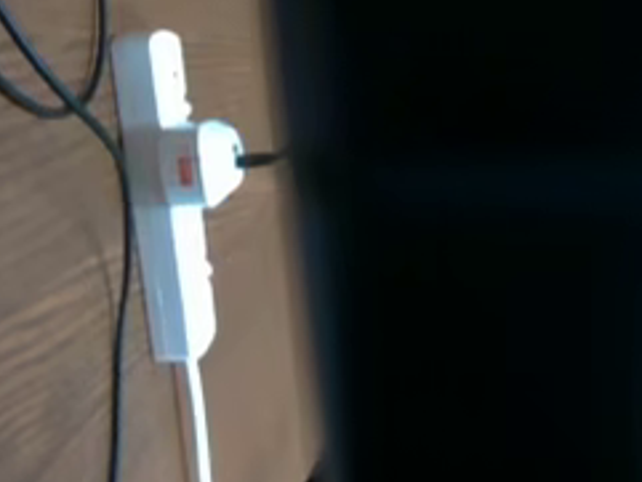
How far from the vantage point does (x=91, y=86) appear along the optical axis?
50.7 centimetres

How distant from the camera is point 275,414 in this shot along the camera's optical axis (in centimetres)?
89.2

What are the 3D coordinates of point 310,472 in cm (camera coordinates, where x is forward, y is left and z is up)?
(103.4, 0.6, -26.2)

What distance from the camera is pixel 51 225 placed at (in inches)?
18.12

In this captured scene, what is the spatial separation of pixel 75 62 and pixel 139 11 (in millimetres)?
106

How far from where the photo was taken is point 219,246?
2.416 feet

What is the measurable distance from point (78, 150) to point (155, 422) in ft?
0.610

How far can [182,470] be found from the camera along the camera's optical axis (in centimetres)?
62.2

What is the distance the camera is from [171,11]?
63.8 centimetres

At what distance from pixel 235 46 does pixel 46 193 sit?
0.378 meters

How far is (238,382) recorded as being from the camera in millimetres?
772

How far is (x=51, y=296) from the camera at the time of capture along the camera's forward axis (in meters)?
0.458

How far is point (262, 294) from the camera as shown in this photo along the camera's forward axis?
34.11 inches

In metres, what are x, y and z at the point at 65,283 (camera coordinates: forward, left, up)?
(0.471, 0.123, -0.020)

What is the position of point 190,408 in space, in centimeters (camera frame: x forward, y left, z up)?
(63.2, 8.4, -11.3)
